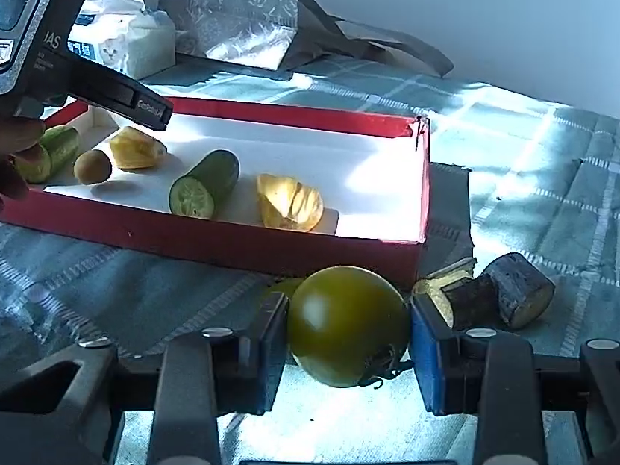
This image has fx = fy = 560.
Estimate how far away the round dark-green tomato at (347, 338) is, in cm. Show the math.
Real span ~ 2.9 cm
Edges: (343, 387), (354, 266)
Span in the image = sqrt((354 - 343)**2 + (387 - 266)**2) = 121 px
Depth = focal length * real span / span in the image = 560 * 2.9 / 121 = 13.4 cm
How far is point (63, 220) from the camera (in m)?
0.330
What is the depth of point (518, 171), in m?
0.484
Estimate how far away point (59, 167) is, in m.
0.401
